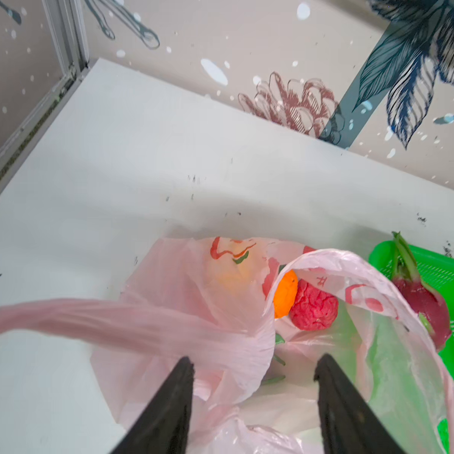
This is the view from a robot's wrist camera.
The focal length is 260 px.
Ignoring left-right and up-down, how far ahead of the fingers along the gripper's pointing direction is the bumpy red fruit @ (x=313, y=313)?
Looks like 19.9 cm.
Give the along-axis distance from the fingertip plane to the dragon fruit @ (x=426, y=301).
Around 22.1 cm forward.
Should you shift left or right to be lined up with the dragon fruit @ (x=426, y=301)?
I'm going with right.
